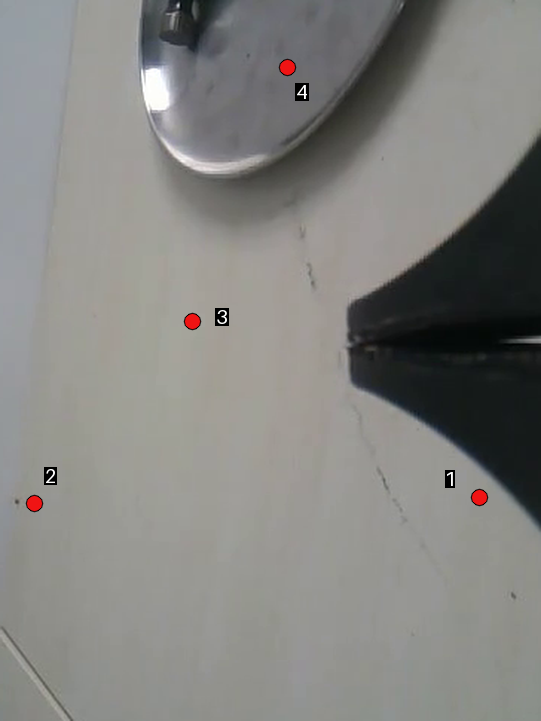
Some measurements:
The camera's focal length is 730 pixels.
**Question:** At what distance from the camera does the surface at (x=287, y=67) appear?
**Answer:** about 41.1 centimeters

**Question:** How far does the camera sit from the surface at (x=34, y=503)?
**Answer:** about 65.0 centimeters

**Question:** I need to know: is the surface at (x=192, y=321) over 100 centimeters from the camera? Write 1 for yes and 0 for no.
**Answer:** 0

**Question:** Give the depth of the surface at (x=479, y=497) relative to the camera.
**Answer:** about 30.5 centimeters

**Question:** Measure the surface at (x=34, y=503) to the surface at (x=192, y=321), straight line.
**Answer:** about 28.6 centimeters

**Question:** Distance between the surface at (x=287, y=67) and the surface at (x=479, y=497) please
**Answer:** about 25.4 centimeters

